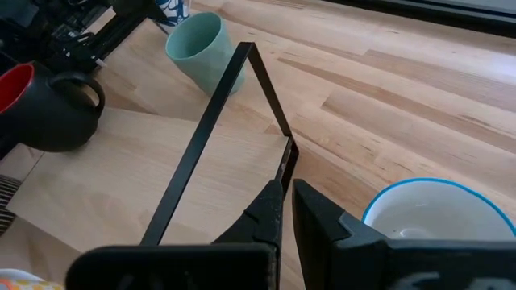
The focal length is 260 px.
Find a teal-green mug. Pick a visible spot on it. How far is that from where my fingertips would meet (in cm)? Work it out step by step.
Where the fingertips would meet: pixel (288, 190), depth ≈ 10.9 cm
Teal-green mug: pixel (203, 60), depth ≈ 33.8 cm
Ahead = object depth − fingertip depth = 33.8 − 10.9 = 22.9 cm
Right of the fingertips ≈ -8.7 cm
Down from the fingertips ≈ -12.9 cm
Total distance = √(ahead² + right² + down²) = √(22.9² + (-8.7)² + (-12.9)²) = 27.7 cm
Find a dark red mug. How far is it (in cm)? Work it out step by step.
Position in the image: (51, 113)
Edge pixels: (38, 148), (56, 74)
Apparent size = √((56 − 38)² + (148 − 74)²) = 76 px
True size ≈ 10.4 cm
Distance from the camera = focal length × true size / apparent size = 260 × 10.4 / 76 = 35.6 cm
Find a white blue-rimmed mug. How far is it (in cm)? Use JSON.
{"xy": [425, 208], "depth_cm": 19.6}
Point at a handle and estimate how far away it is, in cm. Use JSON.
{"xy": [68, 76], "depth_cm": 34.7}
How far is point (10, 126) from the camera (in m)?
0.32
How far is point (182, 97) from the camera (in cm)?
44.8
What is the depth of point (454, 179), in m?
0.26
